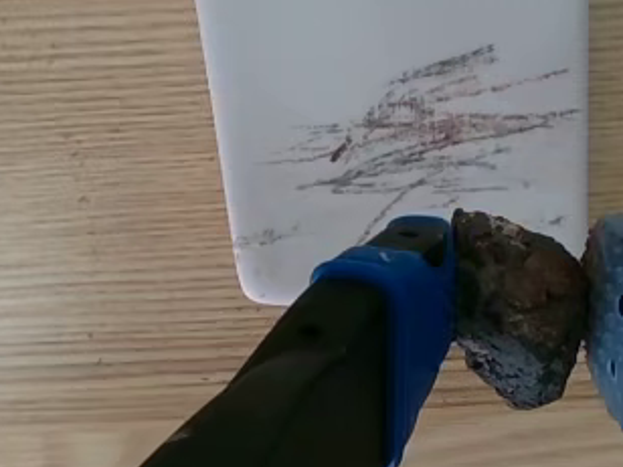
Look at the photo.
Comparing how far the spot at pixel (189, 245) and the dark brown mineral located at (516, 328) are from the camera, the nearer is the dark brown mineral located at (516, 328).
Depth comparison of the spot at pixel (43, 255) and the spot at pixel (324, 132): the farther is the spot at pixel (43, 255).
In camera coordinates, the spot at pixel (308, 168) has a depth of 13 centimetres.
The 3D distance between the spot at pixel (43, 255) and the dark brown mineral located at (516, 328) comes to 9 centimetres.
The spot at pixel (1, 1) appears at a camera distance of 14 centimetres.
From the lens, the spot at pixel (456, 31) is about 12 centimetres away.
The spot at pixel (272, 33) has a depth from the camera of 12 centimetres.
